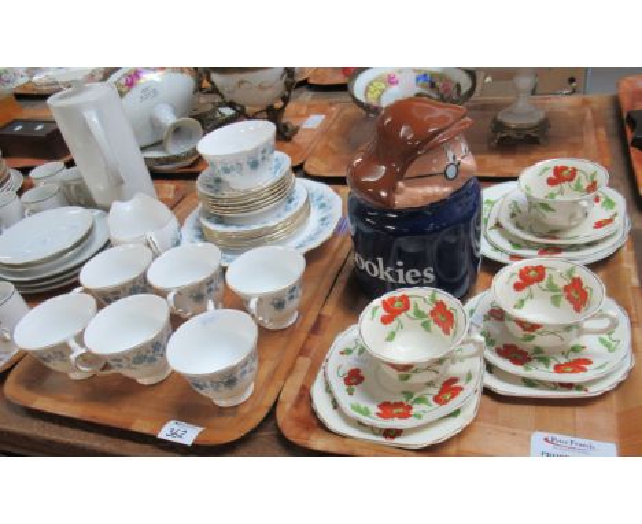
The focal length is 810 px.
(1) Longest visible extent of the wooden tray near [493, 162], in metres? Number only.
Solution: 0.449
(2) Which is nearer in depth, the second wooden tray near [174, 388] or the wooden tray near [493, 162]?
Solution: second wooden tray
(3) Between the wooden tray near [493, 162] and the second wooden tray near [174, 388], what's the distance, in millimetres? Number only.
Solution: 562
